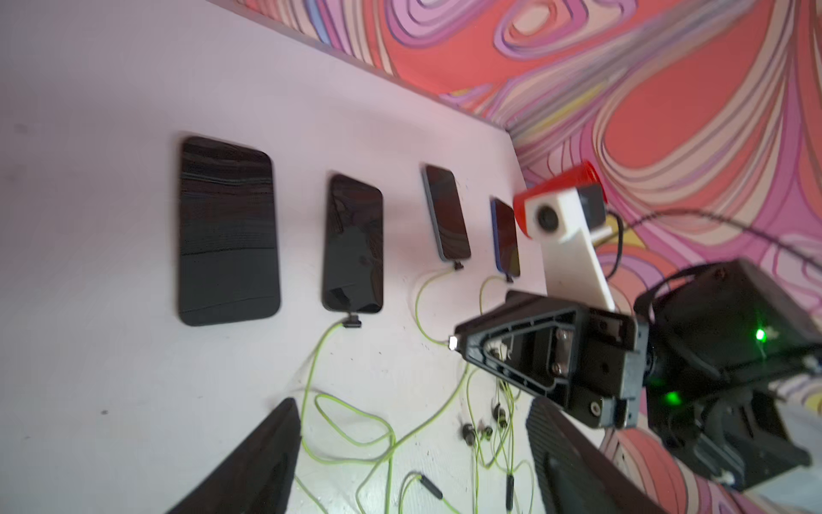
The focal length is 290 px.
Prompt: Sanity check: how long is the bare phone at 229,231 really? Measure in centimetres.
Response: 15 centimetres.

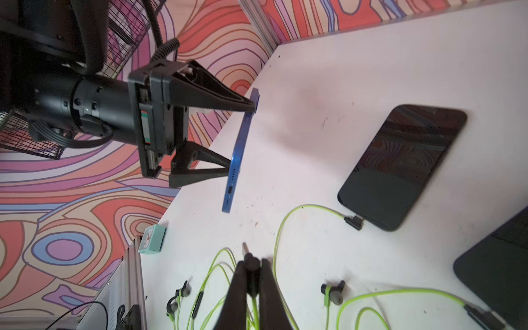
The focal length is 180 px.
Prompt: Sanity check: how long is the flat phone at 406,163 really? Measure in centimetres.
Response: 15 centimetres.

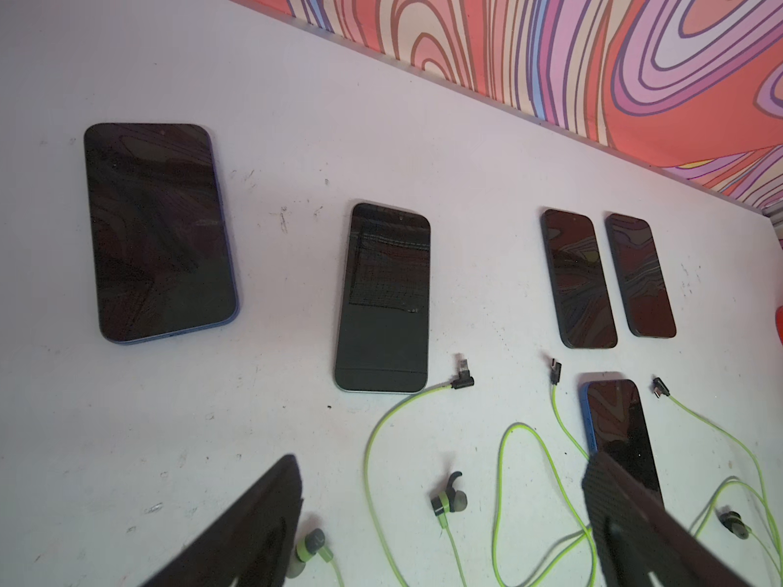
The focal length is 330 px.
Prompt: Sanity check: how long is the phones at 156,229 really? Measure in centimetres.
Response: 15 centimetres.

